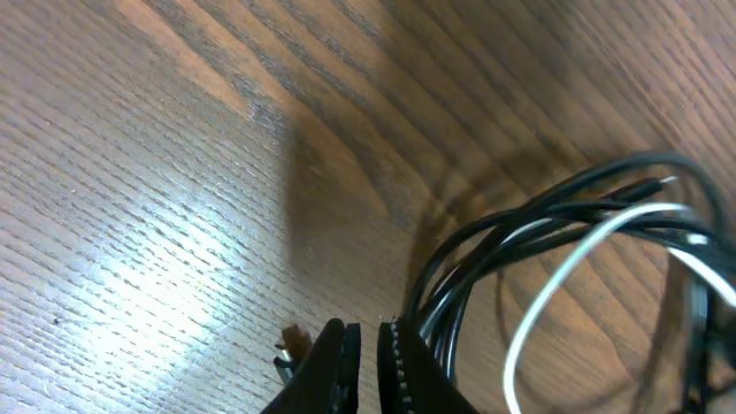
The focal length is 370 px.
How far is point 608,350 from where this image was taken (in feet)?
0.584

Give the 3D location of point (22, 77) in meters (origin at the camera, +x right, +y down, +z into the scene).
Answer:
(-0.108, -0.040, 0.114)

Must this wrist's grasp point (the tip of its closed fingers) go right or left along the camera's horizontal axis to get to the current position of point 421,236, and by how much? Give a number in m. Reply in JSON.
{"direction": "right", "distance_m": 0.021}

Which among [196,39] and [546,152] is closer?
[196,39]

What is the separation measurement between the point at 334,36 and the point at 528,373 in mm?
166

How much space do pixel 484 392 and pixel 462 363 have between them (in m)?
0.020

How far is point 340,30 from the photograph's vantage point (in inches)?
5.10

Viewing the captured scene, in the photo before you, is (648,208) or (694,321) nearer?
(648,208)

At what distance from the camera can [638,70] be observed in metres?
0.154

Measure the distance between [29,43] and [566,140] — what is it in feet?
0.626

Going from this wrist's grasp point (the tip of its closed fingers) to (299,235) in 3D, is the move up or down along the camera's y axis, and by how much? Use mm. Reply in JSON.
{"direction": "up", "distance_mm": 23}

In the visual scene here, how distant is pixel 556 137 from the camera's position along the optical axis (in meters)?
0.152

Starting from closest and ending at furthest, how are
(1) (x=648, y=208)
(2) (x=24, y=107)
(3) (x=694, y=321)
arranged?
1. (2) (x=24, y=107)
2. (1) (x=648, y=208)
3. (3) (x=694, y=321)

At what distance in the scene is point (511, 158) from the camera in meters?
0.150

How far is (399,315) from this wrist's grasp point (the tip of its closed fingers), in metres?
0.061

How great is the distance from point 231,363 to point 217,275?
0.036 m

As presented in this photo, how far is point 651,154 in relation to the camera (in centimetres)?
16.3

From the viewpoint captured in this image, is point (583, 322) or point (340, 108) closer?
point (340, 108)

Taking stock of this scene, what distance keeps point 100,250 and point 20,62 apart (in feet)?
0.205

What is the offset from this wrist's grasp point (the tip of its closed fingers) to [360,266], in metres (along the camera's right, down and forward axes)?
(-0.003, -0.011, 0.051)

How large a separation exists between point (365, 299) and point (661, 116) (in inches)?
5.90

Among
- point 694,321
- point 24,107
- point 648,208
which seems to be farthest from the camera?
point 694,321

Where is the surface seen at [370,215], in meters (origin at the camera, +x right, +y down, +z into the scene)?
(0.000, 0.003, 0.143)

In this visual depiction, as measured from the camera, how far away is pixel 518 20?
14.1 cm

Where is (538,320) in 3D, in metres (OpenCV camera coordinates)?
(0.075, 0.051, 0.167)

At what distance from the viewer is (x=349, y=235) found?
14.3 centimetres

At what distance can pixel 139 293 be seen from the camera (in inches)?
5.21
